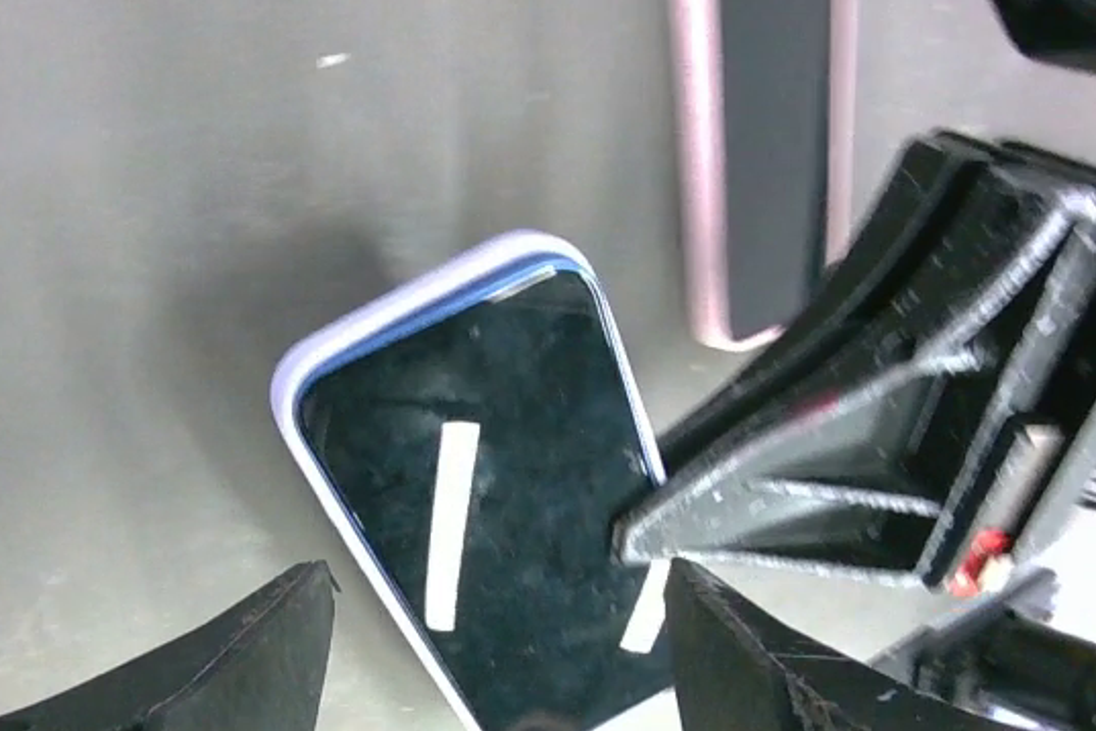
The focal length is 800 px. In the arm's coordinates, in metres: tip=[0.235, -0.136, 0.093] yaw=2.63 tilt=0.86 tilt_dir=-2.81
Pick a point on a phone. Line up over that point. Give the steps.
Phone: at (464, 421)
Where the gripper would land: (392, 528)
Offset right in the picture ≈ 0.013 m
Offset up in the picture ≈ 0.024 m
Picture right, in the arm's axes = (cos(yaw), sin(yaw)) = (cos(2.63), sin(2.63)) = (-0.872, 0.490)
Picture up, in the arm's axes = (-sin(yaw), cos(yaw)) = (-0.490, -0.872)
Move = offset right × picture right + offset up × picture up = 0.013 × (-0.872, 0.490) + 0.024 × (-0.490, -0.872) = (-0.023, -0.015) m
Goal = tip + move = (0.235, -0.136) + (-0.023, -0.015) = (0.212, -0.151) m
Distance to move = √((-0.023)² + (-0.015)²) = 0.027 m
Lined up to begin with (within 0.02 m)? 0.027 ≥ 0.02, so no
